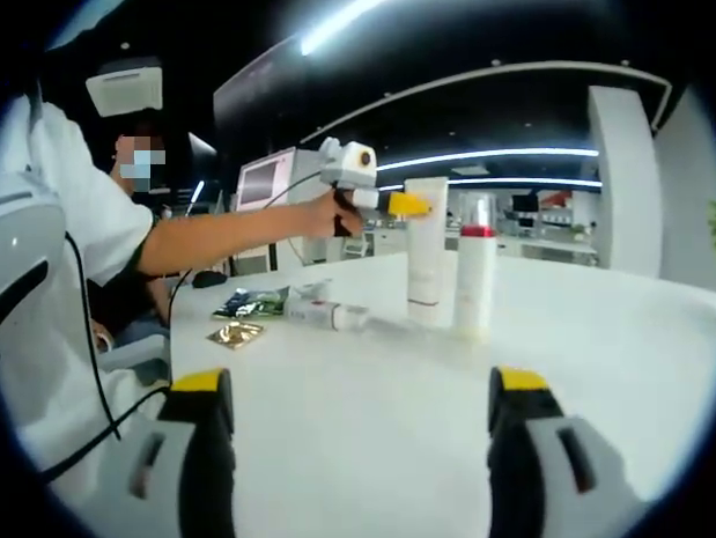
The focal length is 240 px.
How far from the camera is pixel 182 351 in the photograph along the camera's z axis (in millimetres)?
221

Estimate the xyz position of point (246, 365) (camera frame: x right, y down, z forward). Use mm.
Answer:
(-113, 98, 216)

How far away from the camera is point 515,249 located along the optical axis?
206.6 cm

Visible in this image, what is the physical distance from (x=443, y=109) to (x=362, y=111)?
125.2 cm

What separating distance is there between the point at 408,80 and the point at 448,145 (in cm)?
227.4

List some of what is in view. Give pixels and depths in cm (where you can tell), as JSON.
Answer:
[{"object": "red band", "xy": [478, 231]}, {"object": "smaller tube", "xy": [319, 312], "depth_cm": 30.8}, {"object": "gold packet", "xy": [234, 334], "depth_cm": 27.4}, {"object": "white table", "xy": [374, 421], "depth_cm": 15.0}, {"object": "tall white tube", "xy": [427, 255], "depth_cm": 28.2}]

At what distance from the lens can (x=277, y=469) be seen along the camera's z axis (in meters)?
0.102

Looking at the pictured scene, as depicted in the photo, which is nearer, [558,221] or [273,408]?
[273,408]

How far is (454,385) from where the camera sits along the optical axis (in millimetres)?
183

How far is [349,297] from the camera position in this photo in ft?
1.468

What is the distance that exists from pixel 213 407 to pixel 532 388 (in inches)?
5.04

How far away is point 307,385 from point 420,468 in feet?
0.393

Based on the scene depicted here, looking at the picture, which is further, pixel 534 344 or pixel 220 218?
pixel 220 218

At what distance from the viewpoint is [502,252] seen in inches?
85.39

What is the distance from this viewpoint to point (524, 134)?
9.575ft

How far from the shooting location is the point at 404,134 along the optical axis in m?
4.086

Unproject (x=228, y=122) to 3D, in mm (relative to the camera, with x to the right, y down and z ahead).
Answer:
(-599, -677, 855)

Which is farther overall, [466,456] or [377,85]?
[377,85]
